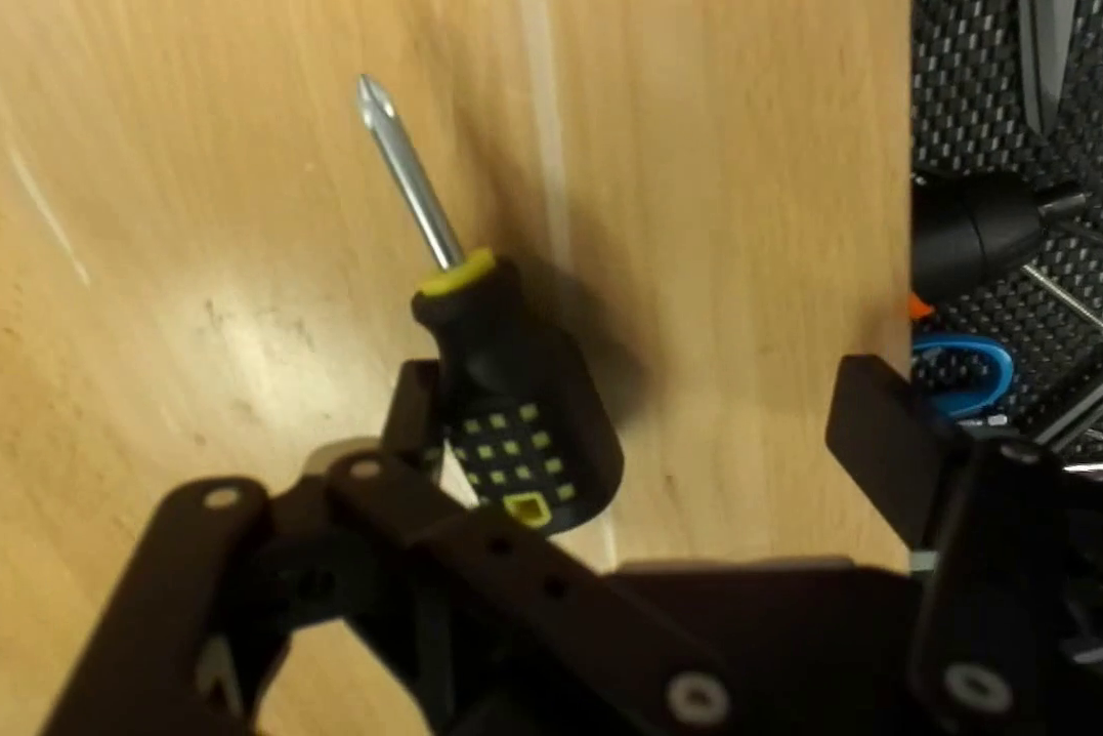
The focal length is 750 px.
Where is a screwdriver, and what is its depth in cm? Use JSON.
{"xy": [525, 423], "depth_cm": 16.1}
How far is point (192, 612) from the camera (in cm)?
8.8
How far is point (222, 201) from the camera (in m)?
0.178
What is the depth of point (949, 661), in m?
0.075
